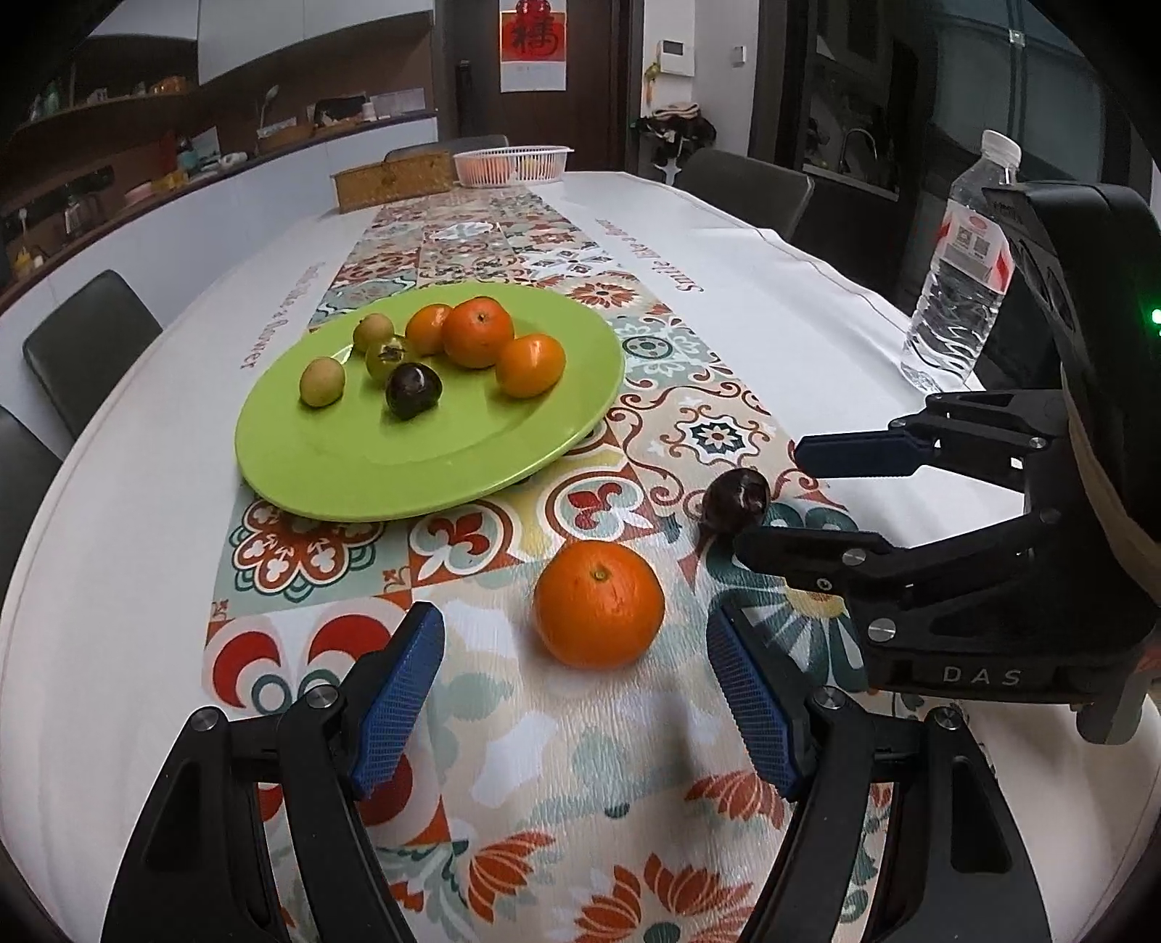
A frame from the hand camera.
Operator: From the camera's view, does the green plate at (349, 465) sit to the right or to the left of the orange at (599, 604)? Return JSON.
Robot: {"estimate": "left"}
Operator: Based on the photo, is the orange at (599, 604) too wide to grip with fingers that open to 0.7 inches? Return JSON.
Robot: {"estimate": true}
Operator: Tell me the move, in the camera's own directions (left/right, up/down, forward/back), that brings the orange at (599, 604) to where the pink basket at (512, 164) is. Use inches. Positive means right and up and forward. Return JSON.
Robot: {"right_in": -5.2, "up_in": 26.9, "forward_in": 23.1}
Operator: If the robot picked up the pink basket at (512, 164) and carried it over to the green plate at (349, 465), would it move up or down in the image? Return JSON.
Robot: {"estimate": "down"}
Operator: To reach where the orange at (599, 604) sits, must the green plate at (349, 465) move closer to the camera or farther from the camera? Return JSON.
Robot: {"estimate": "closer"}
